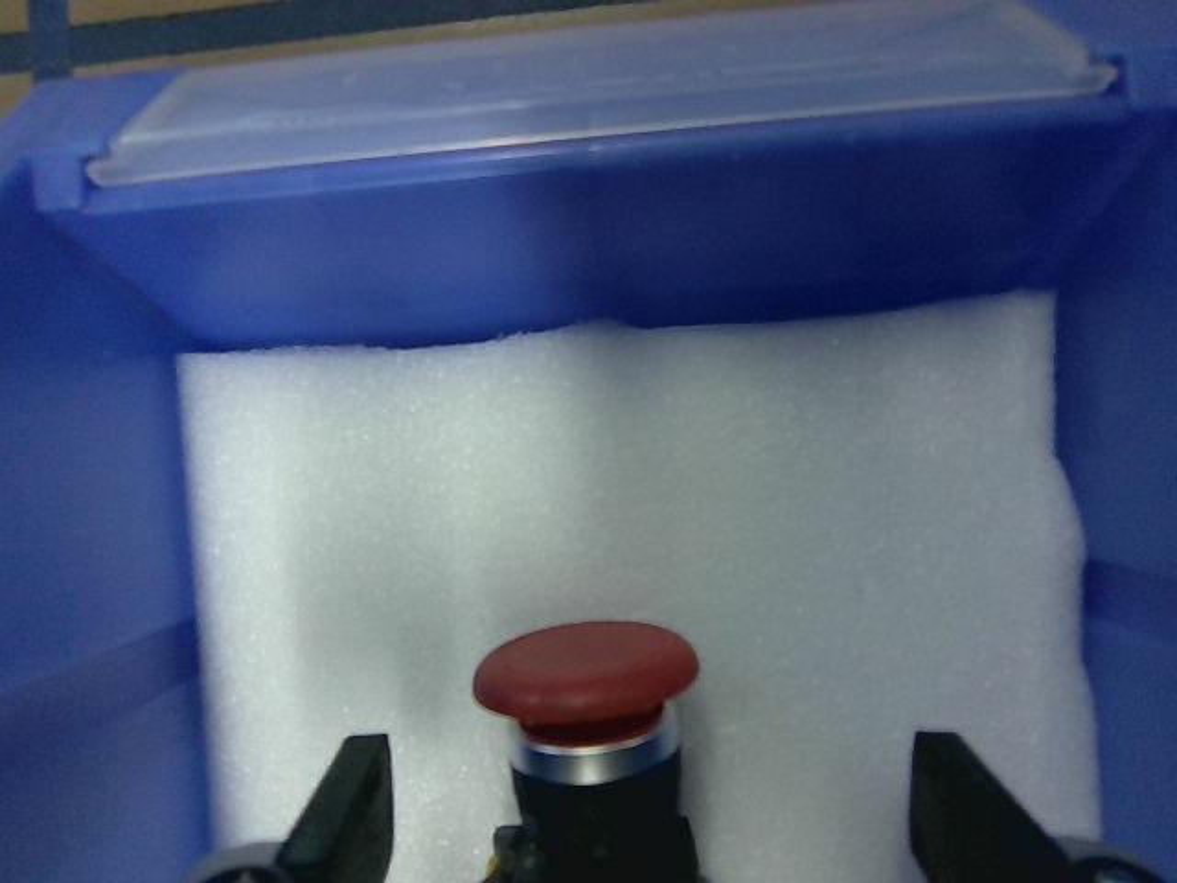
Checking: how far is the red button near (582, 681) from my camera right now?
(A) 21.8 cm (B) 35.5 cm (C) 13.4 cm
C
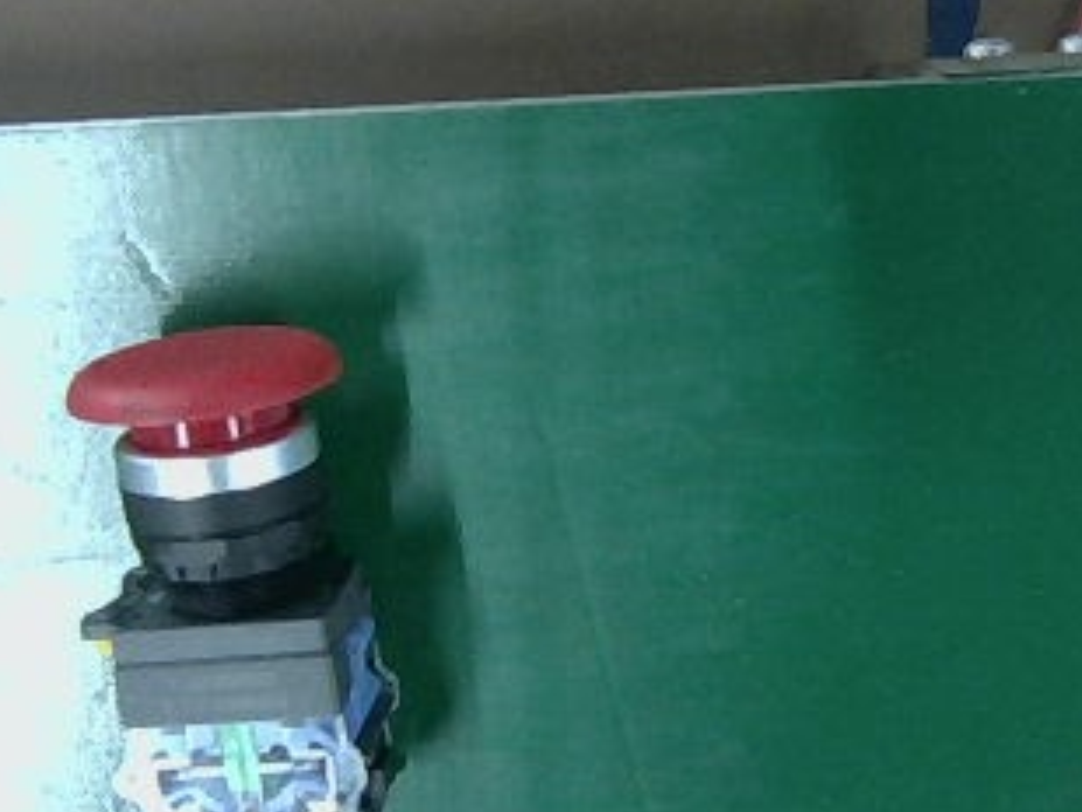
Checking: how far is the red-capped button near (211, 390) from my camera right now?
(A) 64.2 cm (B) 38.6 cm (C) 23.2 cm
C
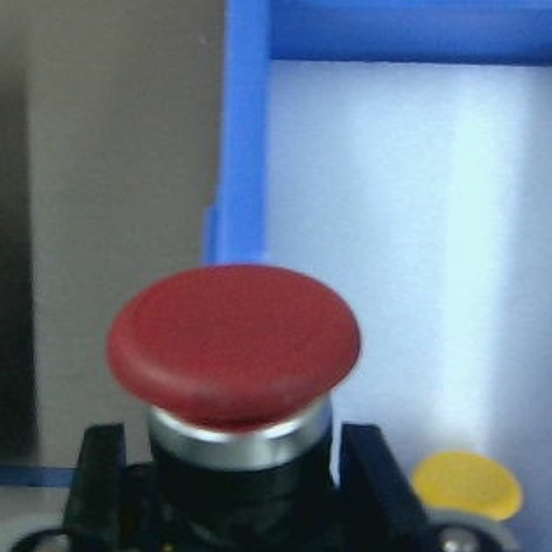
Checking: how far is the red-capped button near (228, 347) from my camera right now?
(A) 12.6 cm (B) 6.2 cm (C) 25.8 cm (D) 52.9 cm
A
